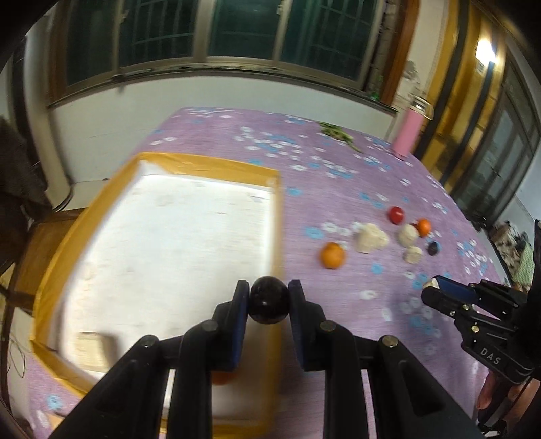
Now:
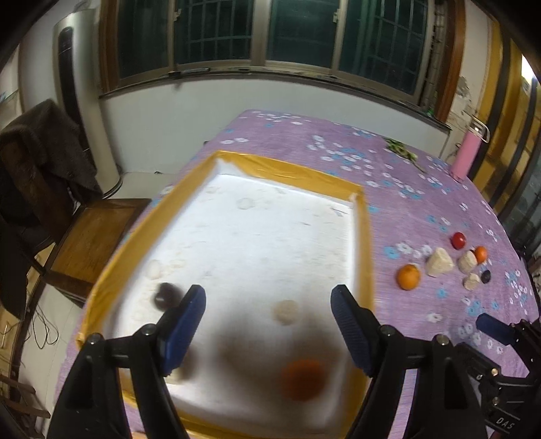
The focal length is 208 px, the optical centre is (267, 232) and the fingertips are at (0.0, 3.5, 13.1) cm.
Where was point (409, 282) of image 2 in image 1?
[333, 260]
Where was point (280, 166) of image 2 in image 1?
[196, 160]
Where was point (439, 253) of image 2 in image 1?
[368, 229]
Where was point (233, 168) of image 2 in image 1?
[156, 168]
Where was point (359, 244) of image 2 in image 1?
[274, 228]
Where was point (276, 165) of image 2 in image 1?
[193, 160]
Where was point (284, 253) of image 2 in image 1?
[197, 243]
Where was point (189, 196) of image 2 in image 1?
[115, 200]
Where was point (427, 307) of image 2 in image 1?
[359, 284]
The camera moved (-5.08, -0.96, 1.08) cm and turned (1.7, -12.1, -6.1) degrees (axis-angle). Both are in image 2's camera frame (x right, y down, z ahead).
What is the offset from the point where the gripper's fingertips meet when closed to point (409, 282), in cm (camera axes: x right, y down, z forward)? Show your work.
In image 1: (333, 260)
Lens distortion: too large to triangulate
Depth by eye ≈ 19.5 cm
Right of the camera ≈ 16.5 cm
Down from the camera ≈ 5.8 cm
Offset = (right, down, depth) - fingertips = (16.5, 5.8, 19.5) - (0.0, 3.5, 13.1) = (16.5, 2.3, 6.4) cm
If I closed now, would that point be between the fingertips? no
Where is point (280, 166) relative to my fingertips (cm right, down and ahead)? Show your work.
In image 1: (196, 160)
Lens distortion: too large to triangulate
Depth by eye ≈ 29.4 cm
Right of the camera ≈ 1.9 cm
Down from the camera ≈ -9.7 cm
Offset = (right, down, depth) - fingertips = (1.9, -9.7, 29.4) - (0.0, 3.5, 13.1) = (1.9, -13.2, 16.3) cm
If I closed now, would that point be between the fingertips? no
